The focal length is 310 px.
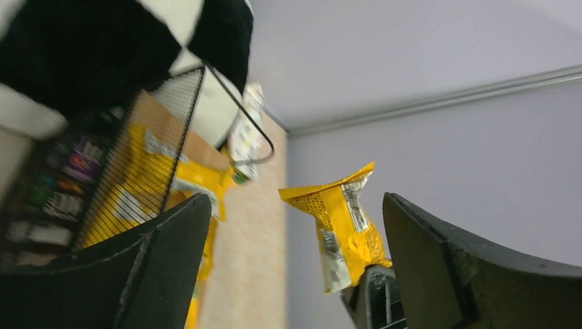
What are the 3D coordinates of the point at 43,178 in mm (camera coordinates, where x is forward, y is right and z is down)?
(335, -266, 15)

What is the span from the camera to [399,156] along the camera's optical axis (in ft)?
2.99

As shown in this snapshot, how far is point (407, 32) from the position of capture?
675 millimetres

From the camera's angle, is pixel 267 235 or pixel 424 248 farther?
pixel 267 235

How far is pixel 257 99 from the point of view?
2.648ft

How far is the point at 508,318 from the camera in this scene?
6.2cm

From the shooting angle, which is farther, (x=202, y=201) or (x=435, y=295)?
(x=202, y=201)

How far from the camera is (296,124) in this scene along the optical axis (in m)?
1.06

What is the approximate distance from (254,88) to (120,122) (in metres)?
0.54

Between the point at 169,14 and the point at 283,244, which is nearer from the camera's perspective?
the point at 169,14

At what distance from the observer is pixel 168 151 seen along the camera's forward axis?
27.9 centimetres

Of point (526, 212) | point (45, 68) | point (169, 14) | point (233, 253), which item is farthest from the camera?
point (526, 212)

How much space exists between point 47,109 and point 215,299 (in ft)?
1.44

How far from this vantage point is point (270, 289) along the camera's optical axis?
792 mm

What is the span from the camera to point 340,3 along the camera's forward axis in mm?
605

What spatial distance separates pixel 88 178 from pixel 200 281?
19.6 centimetres

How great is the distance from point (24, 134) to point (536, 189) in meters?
0.98

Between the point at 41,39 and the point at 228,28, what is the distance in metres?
0.23

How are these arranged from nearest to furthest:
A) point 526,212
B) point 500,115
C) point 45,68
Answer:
point 45,68
point 526,212
point 500,115

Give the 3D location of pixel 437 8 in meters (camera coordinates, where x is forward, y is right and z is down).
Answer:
(0.615, 0.296, -0.316)

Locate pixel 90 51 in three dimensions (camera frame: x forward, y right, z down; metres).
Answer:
(0.286, -0.185, -0.105)

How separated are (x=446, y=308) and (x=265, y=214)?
2.478ft

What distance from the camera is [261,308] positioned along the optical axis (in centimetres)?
74.2
